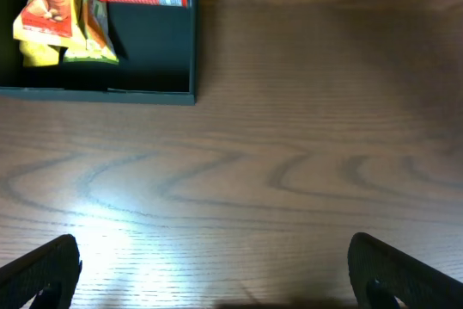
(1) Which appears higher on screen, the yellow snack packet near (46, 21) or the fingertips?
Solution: In the camera image, the yellow snack packet near (46, 21) appears higher than the fingertips.
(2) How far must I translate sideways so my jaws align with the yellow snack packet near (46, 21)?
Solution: About 15.9 cm left.
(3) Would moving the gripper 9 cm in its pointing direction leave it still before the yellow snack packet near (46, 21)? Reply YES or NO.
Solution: YES
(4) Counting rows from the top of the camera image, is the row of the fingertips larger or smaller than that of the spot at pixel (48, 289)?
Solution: The row number is smaller for the fingertips.
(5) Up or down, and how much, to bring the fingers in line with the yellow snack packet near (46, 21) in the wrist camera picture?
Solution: Go 7.6 cm up.
